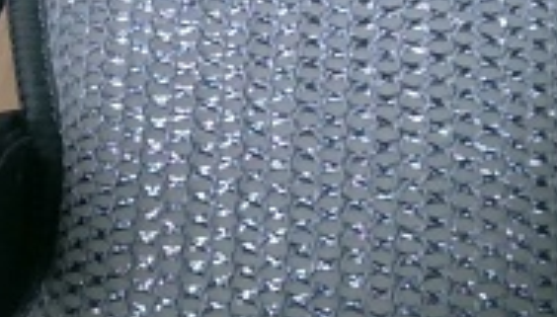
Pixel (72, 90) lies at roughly 8.3 cm from the camera.
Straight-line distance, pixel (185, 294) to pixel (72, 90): 3.0 cm.
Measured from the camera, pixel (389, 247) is 8.1 cm away.
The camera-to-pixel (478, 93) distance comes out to 8.2 cm.
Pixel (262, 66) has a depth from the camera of 8.2 cm.
